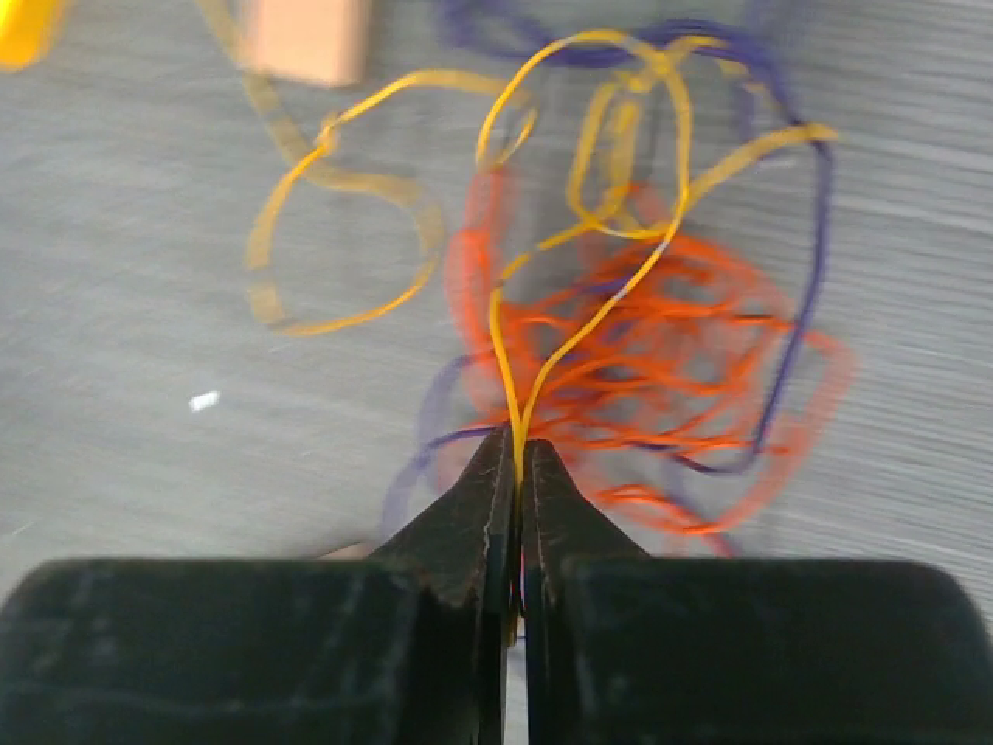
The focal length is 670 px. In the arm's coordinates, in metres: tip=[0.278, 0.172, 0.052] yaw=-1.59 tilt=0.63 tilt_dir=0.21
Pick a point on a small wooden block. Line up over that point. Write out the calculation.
Small wooden block: pixel (306, 34)
Going straight down, the gripper lands at: (542, 399)
Gap right in the picture ≈ -0.054 m
Gap up in the picture ≈ 0.091 m
Picture right, in the arm's axes = (cos(yaw), sin(yaw)) = (cos(-1.59), sin(-1.59)) = (-0.019, -1.000)
Picture up, in the arm's axes = (-sin(yaw), cos(yaw)) = (1.000, -0.019)
Move = gap right · picture right + gap up · picture up = -0.054 · (-0.019, -1.000) + 0.091 · (1.000, -0.019) = (0.092, 0.052) m
Goal = tip + move = (0.278, 0.172) + (0.092, 0.052) = (0.370, 0.224) m
Distance to move = √(0.092² + 0.052²) = 0.106 m
Lined up before the move (within 0.02 m)? 0.106 ≥ 0.02, so no
